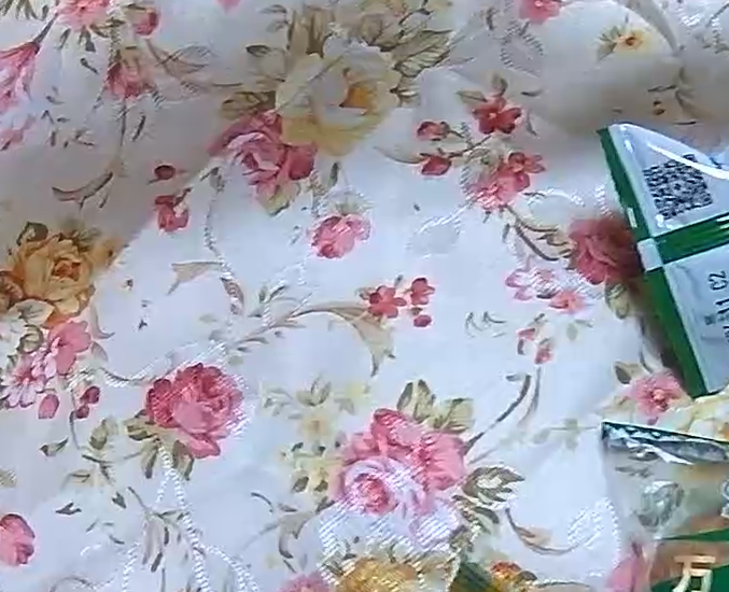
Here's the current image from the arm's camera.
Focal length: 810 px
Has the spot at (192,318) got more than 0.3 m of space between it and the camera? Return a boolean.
False

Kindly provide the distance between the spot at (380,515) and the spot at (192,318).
Roughly 0.071 m.

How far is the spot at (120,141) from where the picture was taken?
I'd say 0.181 m.

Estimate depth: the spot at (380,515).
Approximately 0.169 m.

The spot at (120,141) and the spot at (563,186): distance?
Roughly 0.110 m.

